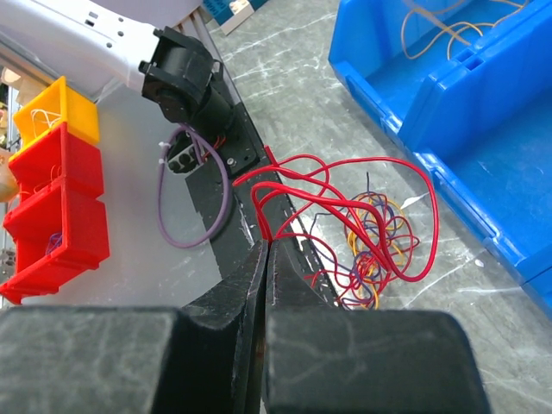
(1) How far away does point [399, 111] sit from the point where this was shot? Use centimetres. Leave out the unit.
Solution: 39.5
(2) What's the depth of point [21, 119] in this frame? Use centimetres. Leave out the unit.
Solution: 64.2
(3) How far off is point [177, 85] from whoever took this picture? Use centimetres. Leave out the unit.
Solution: 37.3
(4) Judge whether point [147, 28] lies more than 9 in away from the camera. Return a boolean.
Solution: true
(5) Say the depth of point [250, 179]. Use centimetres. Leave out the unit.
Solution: 45.4
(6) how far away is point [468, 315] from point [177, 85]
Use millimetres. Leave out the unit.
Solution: 372
